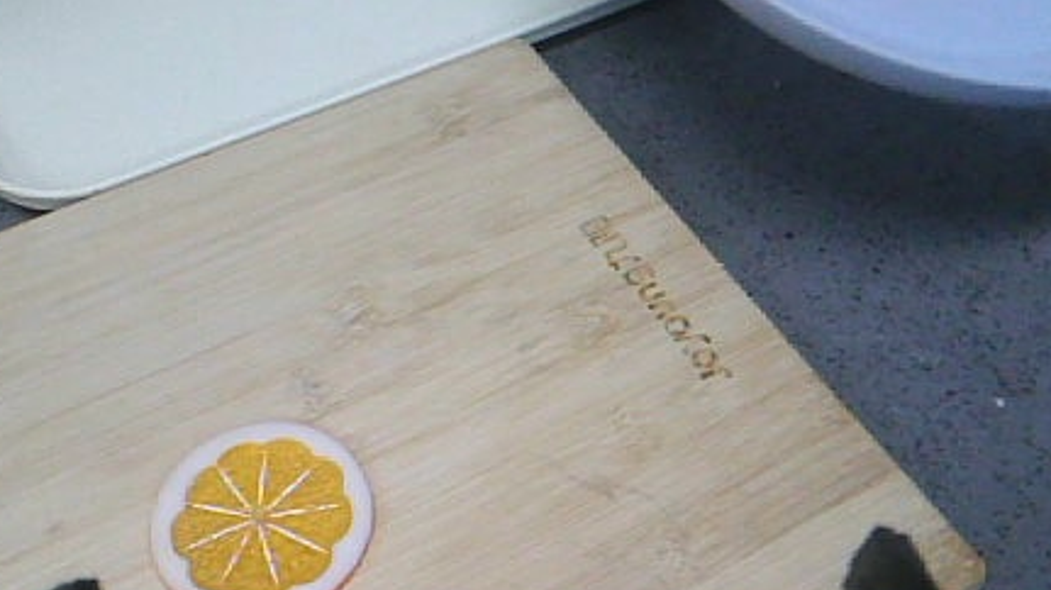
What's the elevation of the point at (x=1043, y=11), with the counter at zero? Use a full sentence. Relative to the counter, the height of the point at (x=1043, y=11) is 4.3 cm.
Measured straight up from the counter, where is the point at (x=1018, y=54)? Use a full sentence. Relative to the counter, the height of the point at (x=1018, y=54) is 4.3 cm.
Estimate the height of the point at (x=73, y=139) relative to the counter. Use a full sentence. Measured up from the counter, the point at (x=73, y=139) is at 0.0 cm.
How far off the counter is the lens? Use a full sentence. The lens's height over the counter is 29.4 cm.
